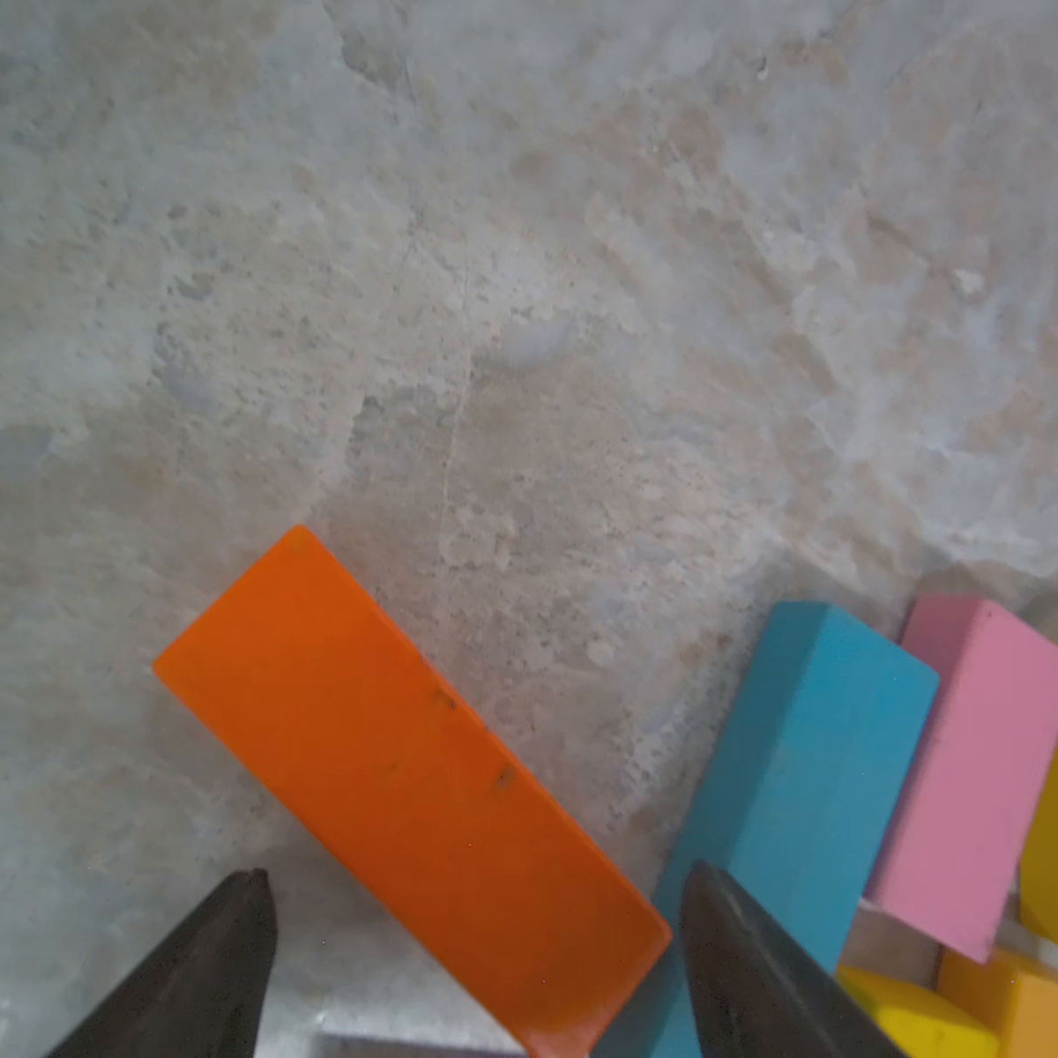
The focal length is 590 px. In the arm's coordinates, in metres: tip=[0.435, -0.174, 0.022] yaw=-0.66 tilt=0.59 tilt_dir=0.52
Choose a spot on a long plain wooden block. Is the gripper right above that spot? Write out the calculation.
Long plain wooden block: at (948, 861)
Going straight down, the gripper lands at: (481, 890)
Error right in the picture ≈ 0.088 m
Error up in the picture ≈ -0.003 m
Picture right, in the arm's axes = (cos(yaw), sin(yaw)) = (cos(-0.66), sin(-0.66)) = (0.790, -0.613)
Picture up, in the arm's axes = (-sin(yaw), cos(yaw)) = (0.613, 0.790)
Move = error right · picture right + error up · picture up = 0.088 · (0.790, -0.613) + (-0.003) · (0.613, 0.790) = (0.068, -0.056) m
Goal = tip + move = (0.435, -0.174) + (0.068, -0.056) = (0.503, -0.230) m
Length of the move = √(0.068² + (-0.056)²) = 0.088 m
Lined up (within 0.02 m)? 0.088 ≥ 0.02, so no
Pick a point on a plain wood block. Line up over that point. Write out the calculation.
Plain wood block: at (924, 1023)
Going straight down, the gripper lands at: (481, 890)
Error right in the picture ≈ 0.083 m
Error up in the picture ≈ -0.030 m
Picture right, in the arm's axes = (cos(yaw), sin(yaw)) = (cos(-0.66), sin(-0.66)) = (0.790, -0.613)
Picture up, in the arm's axes = (-sin(yaw), cos(yaw)) = (0.613, 0.790)
Move = error right · picture right + error up · picture up = 0.083 · (0.790, -0.613) + (-0.030) · (0.613, 0.790) = (0.047, -0.075) m
Goal = tip + move = (0.435, -0.174) + (0.047, -0.075) = (0.482, -0.249) m
Length of the move = √(0.047² + (-0.075)²) = 0.089 m
Already lined up (within 0.02 m)? 0.089 ≥ 0.02, so no
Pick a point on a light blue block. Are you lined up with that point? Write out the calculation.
Light blue block: at (789, 813)
Going straight down, the gripper lands at: (481, 890)
Error right in the picture ≈ 0.054 m
Error up in the picture ≈ 0.008 m
Picture right, in the arm's axes = (cos(yaw), sin(yaw)) = (cos(-0.66), sin(-0.66)) = (0.790, -0.613)
Picture up, in the arm's axes = (-sin(yaw), cos(yaw)) = (0.613, 0.790)
Move = error right · picture right + error up · picture up = 0.054 · (0.790, -0.613) + 0.008 · (0.613, 0.790) = (0.048, -0.027) m
Goal = tip + move = (0.435, -0.174) + (0.048, -0.027) = (0.483, -0.201) m
Length of the move = √(0.048² + (-0.027)²) = 0.055 m
Lined up (within 0.02 m)? 0.055 ≥ 0.02, so no
